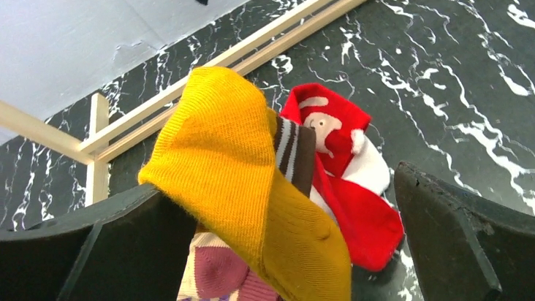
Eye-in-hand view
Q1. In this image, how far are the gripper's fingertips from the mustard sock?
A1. I'd put it at 0.054 metres.

